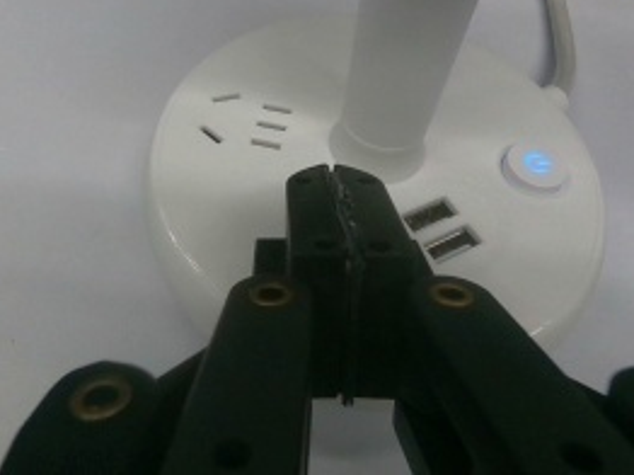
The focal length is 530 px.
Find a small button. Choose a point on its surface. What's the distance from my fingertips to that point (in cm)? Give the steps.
Where the fingertips would meet: at (319, 214), depth ≈ 11.2 cm
Small button: at (535, 173), depth ≈ 13.1 cm
Ahead = object depth - fingertip depth = 13.1 - 11.2 = 1.9 cm
Right of the fingertips ≈ 5.6 cm
Down from the fingertips ≈ -0.9 cm
Total distance = √(ahead² + right² + down²) = √(1.9² + 5.6² + (-0.9)²) = 6.0 cm
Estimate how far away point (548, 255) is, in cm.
11.9
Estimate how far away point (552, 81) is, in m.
0.193
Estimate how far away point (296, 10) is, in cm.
22.0
